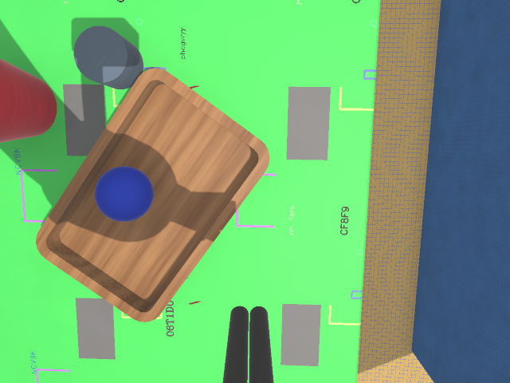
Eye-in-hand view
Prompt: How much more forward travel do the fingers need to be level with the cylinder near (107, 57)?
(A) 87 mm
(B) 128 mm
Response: (A)

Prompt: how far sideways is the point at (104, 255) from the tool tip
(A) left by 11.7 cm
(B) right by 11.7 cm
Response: (A)

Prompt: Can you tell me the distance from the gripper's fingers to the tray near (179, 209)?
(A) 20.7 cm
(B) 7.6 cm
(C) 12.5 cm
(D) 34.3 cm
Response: (C)

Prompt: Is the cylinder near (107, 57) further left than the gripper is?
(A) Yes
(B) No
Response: (A)

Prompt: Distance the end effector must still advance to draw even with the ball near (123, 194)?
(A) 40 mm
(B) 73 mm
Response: (B)

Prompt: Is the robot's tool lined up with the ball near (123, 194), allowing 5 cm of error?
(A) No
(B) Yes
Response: (A)

